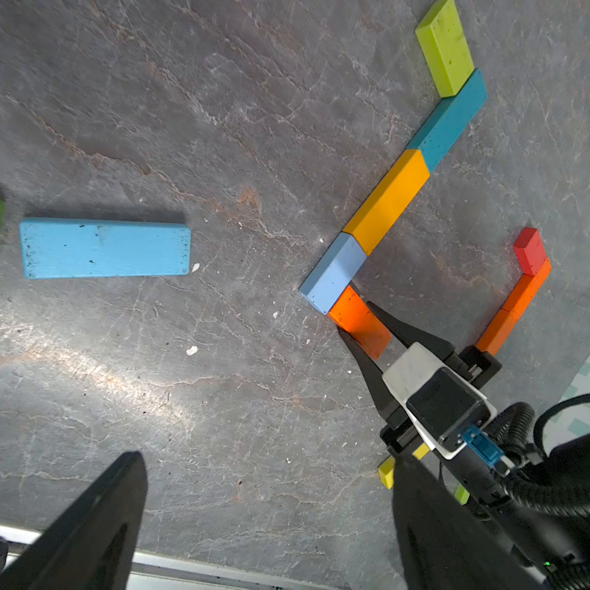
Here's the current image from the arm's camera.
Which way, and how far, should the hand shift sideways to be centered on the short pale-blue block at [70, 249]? For the fingers to line up with the short pale-blue block at [70, 249], the hand should shift 4.1 in left.
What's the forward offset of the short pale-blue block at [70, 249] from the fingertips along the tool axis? The gripper's remaining advance to be level with the short pale-blue block at [70, 249] is 4.1 in.
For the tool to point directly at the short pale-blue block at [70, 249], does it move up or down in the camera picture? To point straight at the short pale-blue block at [70, 249], the robot's hand shifts in its camera picture up.
